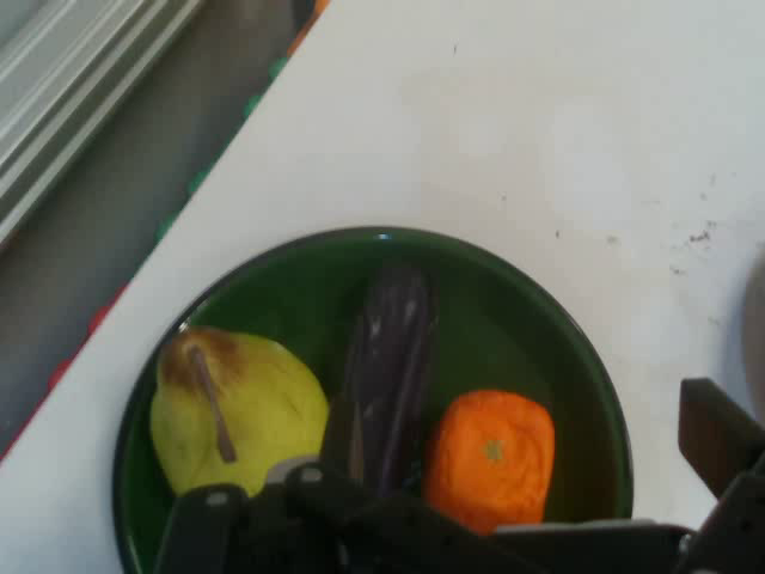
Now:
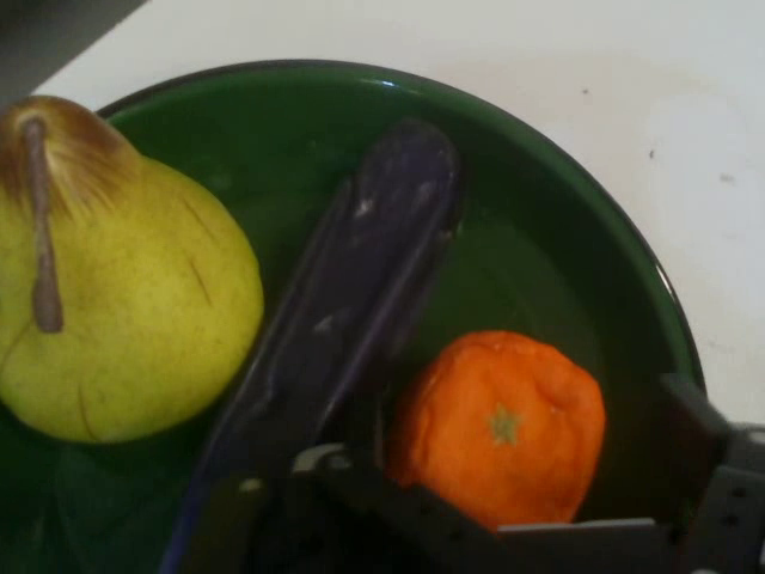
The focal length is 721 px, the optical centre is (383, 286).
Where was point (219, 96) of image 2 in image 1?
[264, 274]
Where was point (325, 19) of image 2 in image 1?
[316, 191]
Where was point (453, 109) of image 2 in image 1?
[417, 246]
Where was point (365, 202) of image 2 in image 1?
[374, 326]
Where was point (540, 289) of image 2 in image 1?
[502, 350]
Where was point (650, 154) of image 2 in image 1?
[556, 234]
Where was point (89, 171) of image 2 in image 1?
[226, 366]
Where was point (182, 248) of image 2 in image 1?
[280, 392]
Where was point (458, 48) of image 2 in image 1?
[411, 189]
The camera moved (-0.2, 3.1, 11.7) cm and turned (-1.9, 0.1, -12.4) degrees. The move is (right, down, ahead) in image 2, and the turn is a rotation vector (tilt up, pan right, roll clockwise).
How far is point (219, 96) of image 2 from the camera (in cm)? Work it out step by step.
Match in image 1: (264, 274)
Lens distortion: small
Corrected for the turn = (264, 274) rotated by (1.9, -0.1, 12.4) degrees = (270, 225)
Shift in y = 225 - 96 = 129 px
Pixels from centre = 225 - 286 = -61 px
Depth = (focal length · move down - pixels from centre · move ahead) / shift = (721 · 3.1 - (-61) · 11.7) / 129 = (2235.1 - (-713.7)) / 129 = 2948.8 / 129 = 22.9 cm
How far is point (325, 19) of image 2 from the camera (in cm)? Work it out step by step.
Match in image 1: (316, 191)
Lens distortion: small
Corrected for the turn = (316, 191) rotated by (1.9, -0.1, 12.4) degrees = (339, 154)
Shift in y = 154 - 19 = 135 px
Pixels from centre = 154 - 286 = -132 px
Depth = (focal length · move down - pixels from centre · move ahead) / shift = (721 · 3.1 - (-132) · 11.7) / 135 = (2235.1 - (-1544.4)) / 135 = 3779.5 / 135 = 28.0 cm
